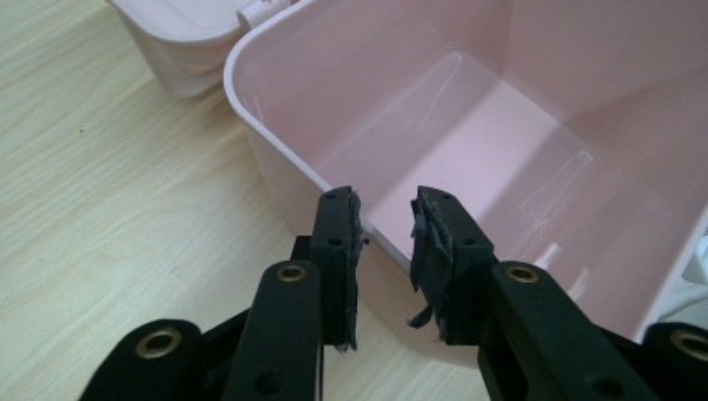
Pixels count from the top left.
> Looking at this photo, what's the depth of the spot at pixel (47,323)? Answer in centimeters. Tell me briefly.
The distance from the camera to the spot at pixel (47,323) is 20.3 cm.
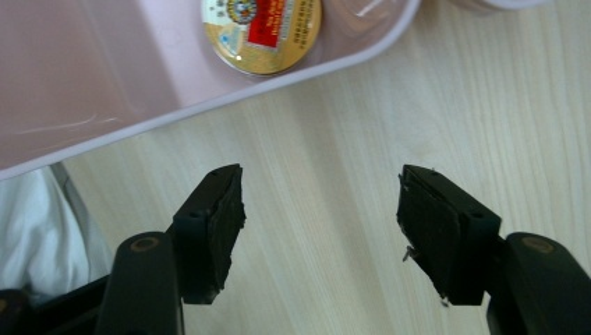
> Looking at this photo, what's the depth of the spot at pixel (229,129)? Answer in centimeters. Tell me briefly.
The distance from the camera to the spot at pixel (229,129) is 21.5 cm.
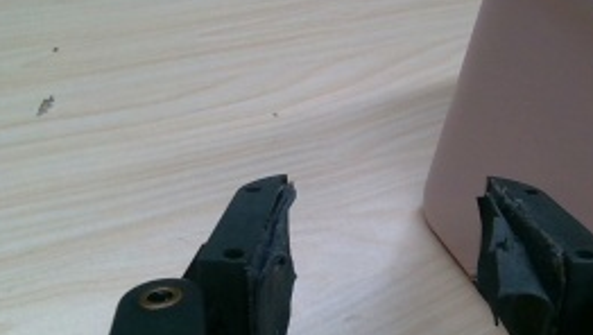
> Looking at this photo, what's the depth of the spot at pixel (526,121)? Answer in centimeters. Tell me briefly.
The distance from the camera to the spot at pixel (526,121) is 15.6 cm.
